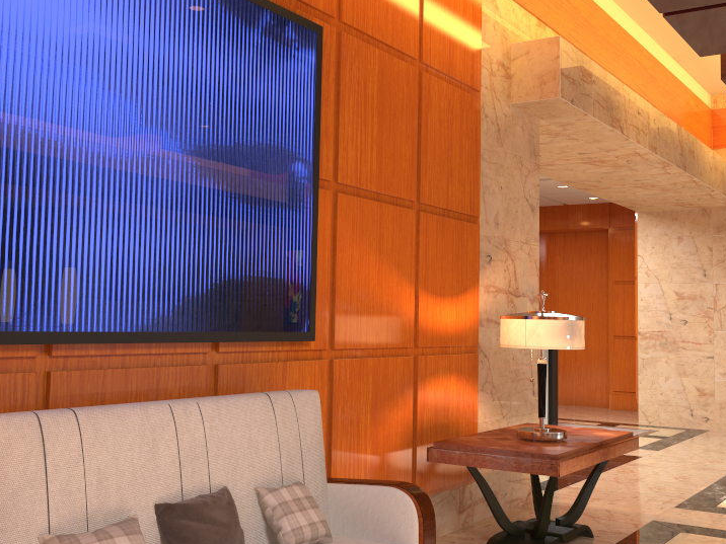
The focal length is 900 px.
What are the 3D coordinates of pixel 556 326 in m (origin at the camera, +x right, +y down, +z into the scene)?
(1.01, 0.28, 4.69)

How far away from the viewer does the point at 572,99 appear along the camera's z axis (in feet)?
20.1

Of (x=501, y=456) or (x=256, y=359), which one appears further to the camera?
(x=501, y=456)

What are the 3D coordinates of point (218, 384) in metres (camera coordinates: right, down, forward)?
(-0.58, 0.45, 3.60)

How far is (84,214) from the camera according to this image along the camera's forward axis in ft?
9.82

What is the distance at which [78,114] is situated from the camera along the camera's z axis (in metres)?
2.97

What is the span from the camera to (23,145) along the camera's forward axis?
2796 mm

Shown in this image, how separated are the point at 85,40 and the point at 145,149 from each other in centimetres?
43

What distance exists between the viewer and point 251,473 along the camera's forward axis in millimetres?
3291

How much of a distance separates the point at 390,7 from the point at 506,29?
161 cm

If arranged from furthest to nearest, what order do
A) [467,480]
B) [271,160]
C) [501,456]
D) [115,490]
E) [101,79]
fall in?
[467,480]
[501,456]
[271,160]
[101,79]
[115,490]

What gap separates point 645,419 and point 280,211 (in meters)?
8.95

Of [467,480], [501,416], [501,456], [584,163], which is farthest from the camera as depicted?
[584,163]

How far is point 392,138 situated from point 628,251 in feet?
30.2

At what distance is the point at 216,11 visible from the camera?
3536 millimetres

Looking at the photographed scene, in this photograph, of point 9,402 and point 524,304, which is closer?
point 9,402

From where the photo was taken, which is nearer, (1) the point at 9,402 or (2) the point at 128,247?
(1) the point at 9,402

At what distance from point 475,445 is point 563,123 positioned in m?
3.03

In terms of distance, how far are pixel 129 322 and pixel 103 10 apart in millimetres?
1082

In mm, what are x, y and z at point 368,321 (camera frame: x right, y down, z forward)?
(28, 249, 4528)

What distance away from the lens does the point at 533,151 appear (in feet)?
21.2

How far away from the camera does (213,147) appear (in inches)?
138

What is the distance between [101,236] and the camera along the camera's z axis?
10.0 ft
